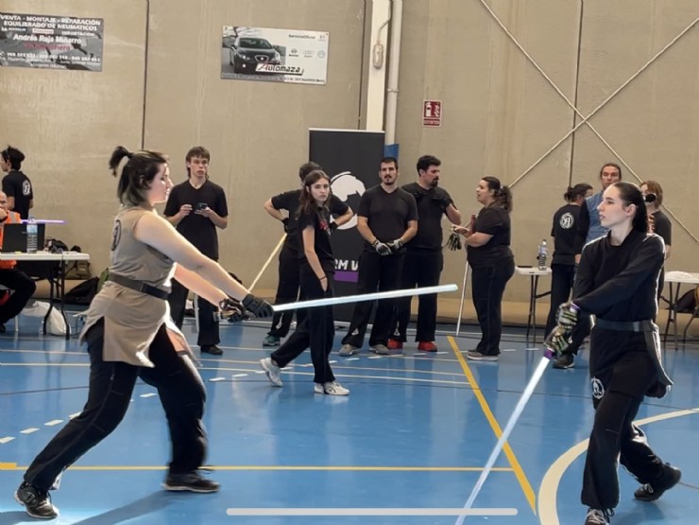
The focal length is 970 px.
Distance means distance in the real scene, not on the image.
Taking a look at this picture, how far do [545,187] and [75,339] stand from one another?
282 inches

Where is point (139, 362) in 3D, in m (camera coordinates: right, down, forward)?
(-1.05, 0.50, 4.86)

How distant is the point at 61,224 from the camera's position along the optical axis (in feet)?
46.0

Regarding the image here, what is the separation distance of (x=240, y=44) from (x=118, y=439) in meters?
8.77

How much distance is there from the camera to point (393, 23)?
45.4 feet

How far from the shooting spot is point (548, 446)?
672 cm

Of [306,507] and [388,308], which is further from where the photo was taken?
[388,308]

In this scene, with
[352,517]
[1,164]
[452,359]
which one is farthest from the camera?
[1,164]

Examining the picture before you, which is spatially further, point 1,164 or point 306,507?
point 1,164

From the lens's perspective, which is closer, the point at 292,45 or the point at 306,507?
the point at 306,507

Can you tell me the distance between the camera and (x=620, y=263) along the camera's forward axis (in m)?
5.07

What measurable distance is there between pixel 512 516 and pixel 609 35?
10.3m

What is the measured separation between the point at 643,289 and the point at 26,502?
333cm

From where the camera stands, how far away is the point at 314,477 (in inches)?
227

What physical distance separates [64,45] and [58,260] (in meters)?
4.45

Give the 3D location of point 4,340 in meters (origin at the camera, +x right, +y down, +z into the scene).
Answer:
(-3.62, 0.81, 10.16)

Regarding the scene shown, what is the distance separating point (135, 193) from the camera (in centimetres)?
491

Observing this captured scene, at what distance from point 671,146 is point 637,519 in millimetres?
9768

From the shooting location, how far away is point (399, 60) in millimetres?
13992

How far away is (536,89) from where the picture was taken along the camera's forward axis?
553 inches

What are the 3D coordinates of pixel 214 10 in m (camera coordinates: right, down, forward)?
(-1.95, -3.63, 14.02)

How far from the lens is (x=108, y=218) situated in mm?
14172

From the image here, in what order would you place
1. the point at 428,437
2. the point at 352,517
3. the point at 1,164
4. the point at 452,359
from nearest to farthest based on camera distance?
the point at 352,517, the point at 428,437, the point at 452,359, the point at 1,164
